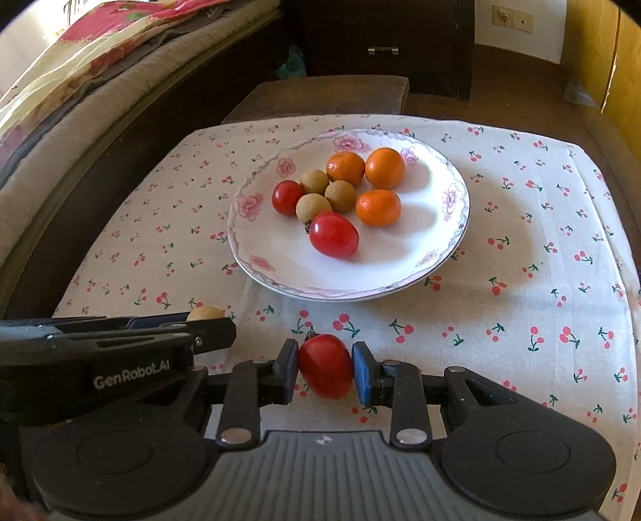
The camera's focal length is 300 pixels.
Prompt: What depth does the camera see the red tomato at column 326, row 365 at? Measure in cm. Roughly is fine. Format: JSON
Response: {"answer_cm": 13}

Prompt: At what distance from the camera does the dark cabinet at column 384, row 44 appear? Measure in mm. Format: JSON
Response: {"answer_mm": 652}

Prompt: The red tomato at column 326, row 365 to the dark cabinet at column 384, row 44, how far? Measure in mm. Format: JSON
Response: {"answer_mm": 904}

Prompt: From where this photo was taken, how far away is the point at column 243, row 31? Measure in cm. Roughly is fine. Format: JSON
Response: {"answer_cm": 52}

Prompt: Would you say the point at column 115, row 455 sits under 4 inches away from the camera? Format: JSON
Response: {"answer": true}

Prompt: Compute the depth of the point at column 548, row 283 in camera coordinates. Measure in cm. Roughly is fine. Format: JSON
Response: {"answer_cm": 17}

